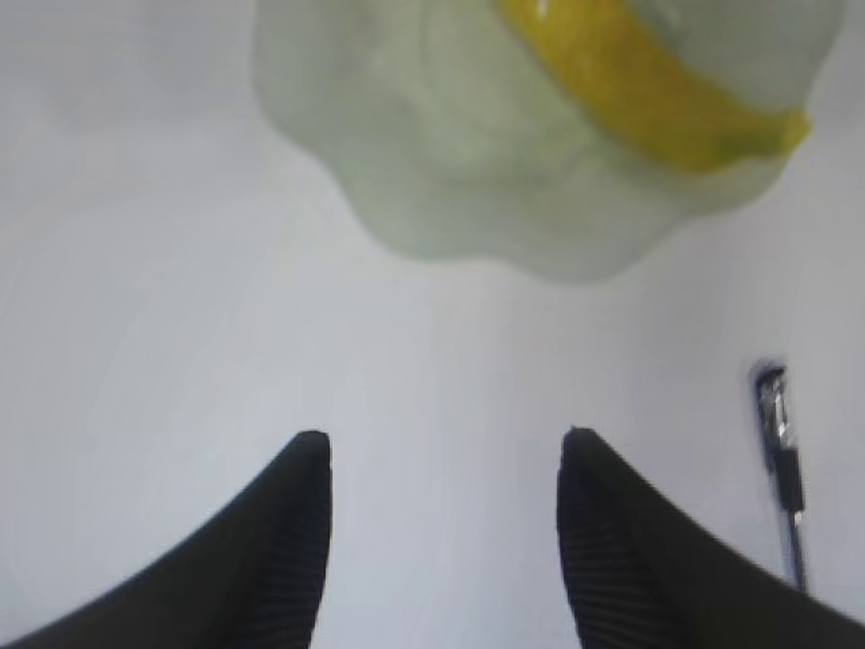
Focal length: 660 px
Q: camera frame (x right, y down, z forward): where is the banana relative to the fingertip point, in m?
A: 0.075, -0.115, 0.132
